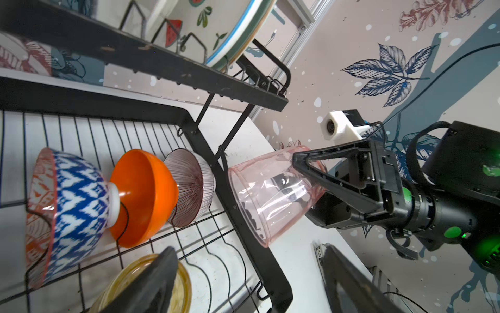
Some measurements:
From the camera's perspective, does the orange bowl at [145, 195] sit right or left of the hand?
Left.
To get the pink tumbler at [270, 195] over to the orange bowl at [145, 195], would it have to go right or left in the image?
Left.
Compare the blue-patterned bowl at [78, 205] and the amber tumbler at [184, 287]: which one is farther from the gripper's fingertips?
The blue-patterned bowl.
